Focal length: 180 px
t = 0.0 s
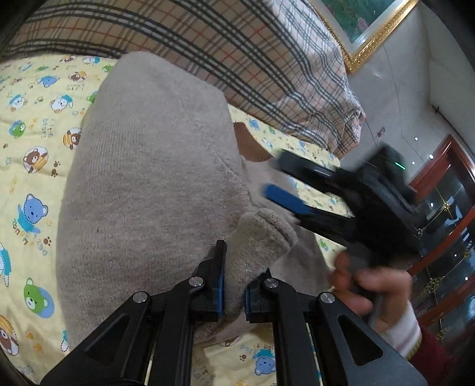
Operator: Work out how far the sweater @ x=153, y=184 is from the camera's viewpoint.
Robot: Roughly 116 mm from the viewpoint.
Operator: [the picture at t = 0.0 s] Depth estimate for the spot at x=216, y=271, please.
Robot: It's roughly 81 mm from the lens.
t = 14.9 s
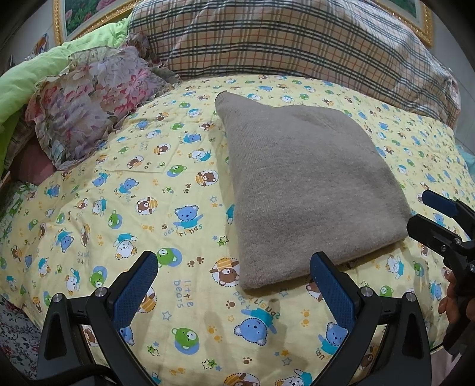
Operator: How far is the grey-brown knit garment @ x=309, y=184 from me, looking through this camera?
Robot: Looks like 175 mm.
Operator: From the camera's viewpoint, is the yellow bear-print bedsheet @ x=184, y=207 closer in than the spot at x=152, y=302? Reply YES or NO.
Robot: NO.
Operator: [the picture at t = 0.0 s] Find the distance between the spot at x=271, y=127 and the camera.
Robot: It's roughly 459 mm from the lens.
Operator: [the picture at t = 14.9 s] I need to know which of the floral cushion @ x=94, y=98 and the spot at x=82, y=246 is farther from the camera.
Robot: The floral cushion @ x=94, y=98, by depth.
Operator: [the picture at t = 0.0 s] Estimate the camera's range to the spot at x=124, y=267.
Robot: 83 mm from the camera.
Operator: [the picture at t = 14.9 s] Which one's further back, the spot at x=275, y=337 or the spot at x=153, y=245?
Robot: The spot at x=153, y=245 lies farther out.
